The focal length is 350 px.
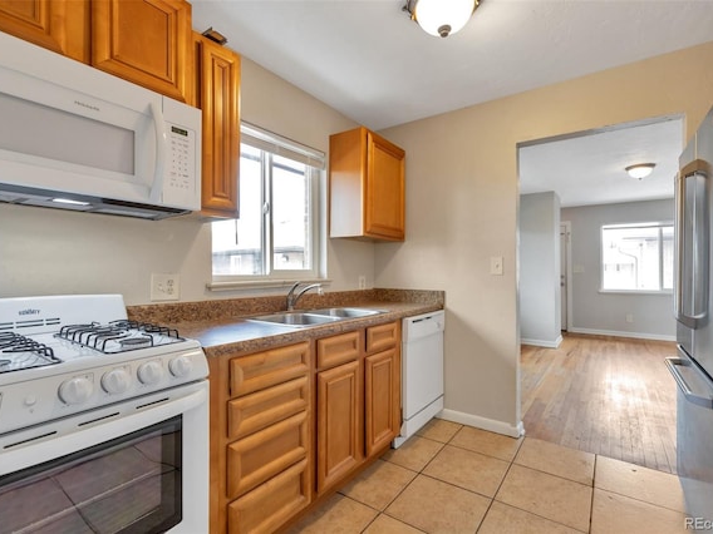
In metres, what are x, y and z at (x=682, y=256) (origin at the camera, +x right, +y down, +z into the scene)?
(1.41, -0.05, 1.48)

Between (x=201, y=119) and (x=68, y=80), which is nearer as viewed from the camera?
(x=68, y=80)

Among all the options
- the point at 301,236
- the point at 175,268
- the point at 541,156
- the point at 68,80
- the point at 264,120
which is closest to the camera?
the point at 68,80

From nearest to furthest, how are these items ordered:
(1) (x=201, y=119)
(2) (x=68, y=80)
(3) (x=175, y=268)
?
1. (2) (x=68, y=80)
2. (1) (x=201, y=119)
3. (3) (x=175, y=268)

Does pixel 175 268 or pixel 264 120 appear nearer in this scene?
pixel 175 268

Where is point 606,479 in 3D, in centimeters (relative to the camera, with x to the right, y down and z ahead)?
(138, 117, 189)

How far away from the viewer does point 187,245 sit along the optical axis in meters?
1.76

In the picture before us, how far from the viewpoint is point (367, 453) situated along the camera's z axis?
6.27ft

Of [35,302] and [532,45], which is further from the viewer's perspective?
[532,45]

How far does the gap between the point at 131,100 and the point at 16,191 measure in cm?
45

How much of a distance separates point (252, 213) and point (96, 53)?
1.10 metres

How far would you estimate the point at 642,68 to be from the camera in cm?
197

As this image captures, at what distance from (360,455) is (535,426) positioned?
1444 mm

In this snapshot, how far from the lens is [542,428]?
251 centimetres

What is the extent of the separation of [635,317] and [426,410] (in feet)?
17.4

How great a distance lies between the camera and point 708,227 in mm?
1185

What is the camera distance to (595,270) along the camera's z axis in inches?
238

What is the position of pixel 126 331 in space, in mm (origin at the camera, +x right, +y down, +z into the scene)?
(-798, 224, 1231)

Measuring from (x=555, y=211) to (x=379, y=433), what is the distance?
4.61 m

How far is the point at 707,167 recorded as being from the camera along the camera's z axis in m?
1.21

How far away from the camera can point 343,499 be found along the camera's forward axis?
174 centimetres

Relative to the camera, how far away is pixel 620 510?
164cm

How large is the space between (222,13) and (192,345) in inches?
60.9
